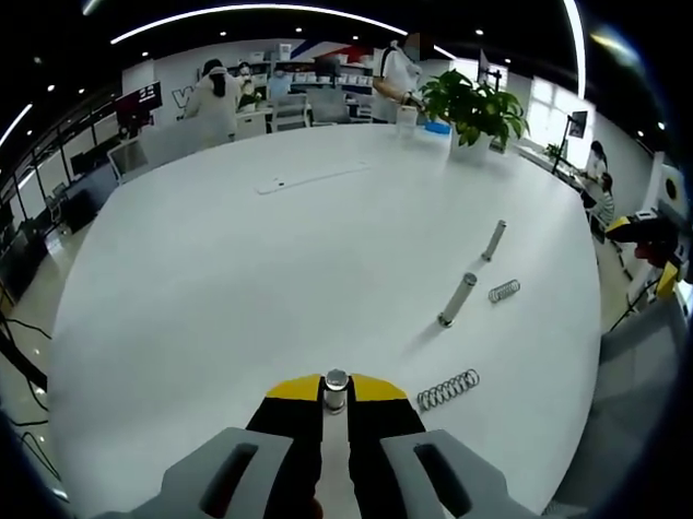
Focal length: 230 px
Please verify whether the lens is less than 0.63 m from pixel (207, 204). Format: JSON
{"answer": true}
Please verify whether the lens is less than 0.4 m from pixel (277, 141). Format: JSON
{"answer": false}
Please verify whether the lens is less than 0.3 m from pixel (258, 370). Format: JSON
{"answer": true}
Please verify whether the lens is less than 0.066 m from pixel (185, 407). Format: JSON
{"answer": false}
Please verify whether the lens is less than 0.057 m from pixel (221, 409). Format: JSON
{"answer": false}
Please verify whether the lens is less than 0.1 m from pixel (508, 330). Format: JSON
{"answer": false}
